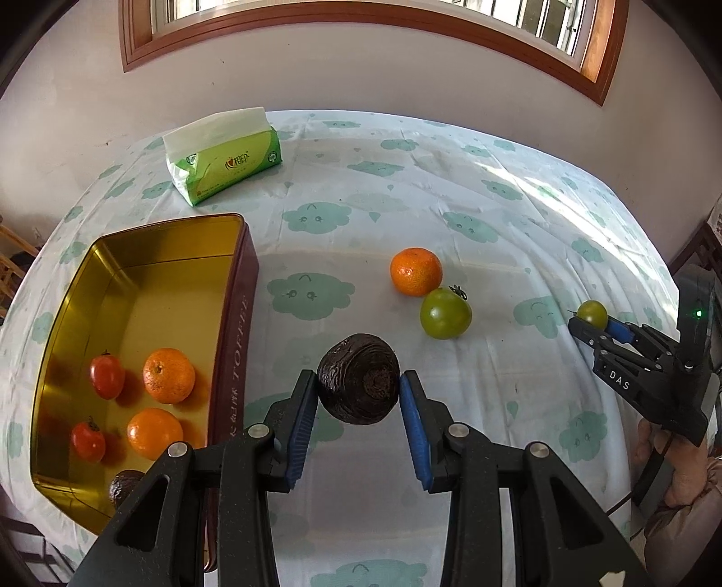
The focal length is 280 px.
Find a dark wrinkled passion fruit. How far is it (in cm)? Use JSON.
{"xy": [359, 384], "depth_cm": 11.1}
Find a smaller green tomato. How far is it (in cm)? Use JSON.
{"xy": [592, 314], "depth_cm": 19.4}
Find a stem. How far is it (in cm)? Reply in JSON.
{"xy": [458, 292], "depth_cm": 19.0}
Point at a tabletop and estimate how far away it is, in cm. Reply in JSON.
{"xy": [361, 202], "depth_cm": 28.4}
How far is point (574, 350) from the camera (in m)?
0.202
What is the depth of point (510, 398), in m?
0.177
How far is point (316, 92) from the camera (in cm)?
58.8
